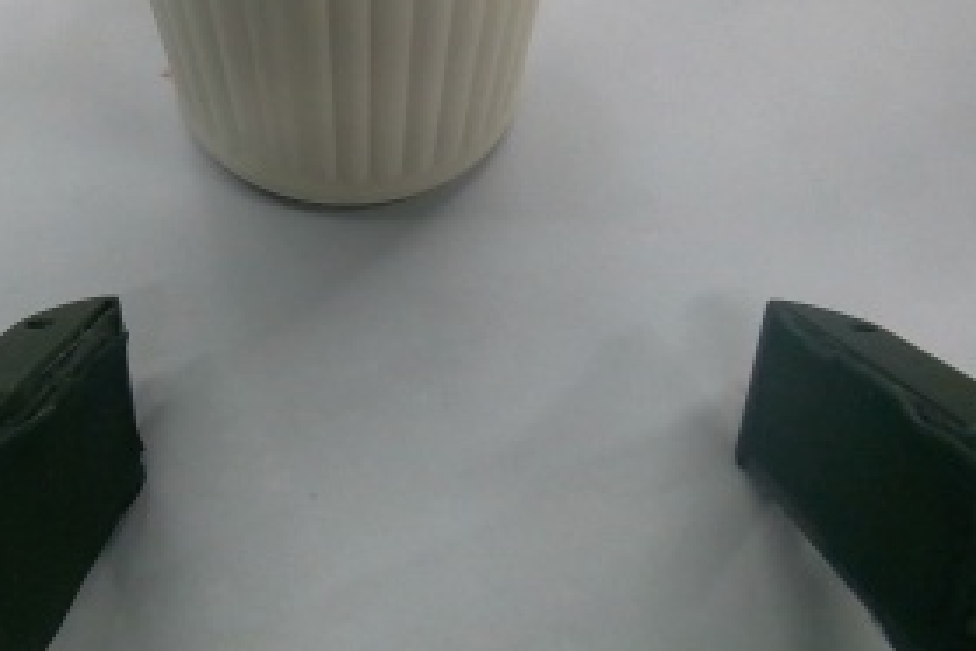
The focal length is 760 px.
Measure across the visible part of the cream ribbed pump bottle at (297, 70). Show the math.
Real size ≈ 5.1 cm
Endpoints: (169, 70), (522, 70)
Size in the image = 522 - 169 = 353 px
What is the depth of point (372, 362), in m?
0.109
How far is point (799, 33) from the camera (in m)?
0.136
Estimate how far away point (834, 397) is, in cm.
7.7
